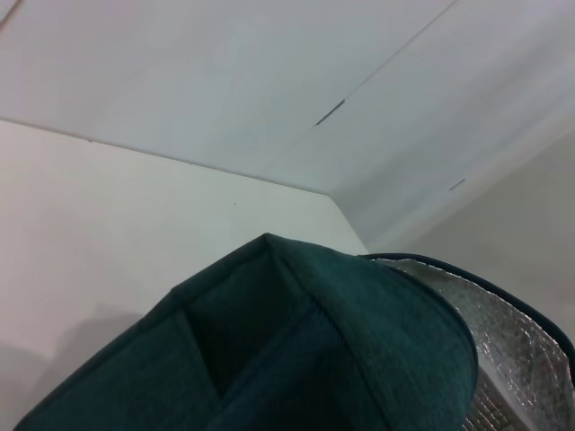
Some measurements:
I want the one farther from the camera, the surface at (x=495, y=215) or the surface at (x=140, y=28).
the surface at (x=495, y=215)
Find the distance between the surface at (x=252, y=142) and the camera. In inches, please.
23.9 in
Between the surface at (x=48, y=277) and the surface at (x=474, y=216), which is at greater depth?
the surface at (x=474, y=216)
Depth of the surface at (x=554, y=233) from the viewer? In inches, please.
60.8 in
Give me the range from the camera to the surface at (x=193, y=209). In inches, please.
20.8 in
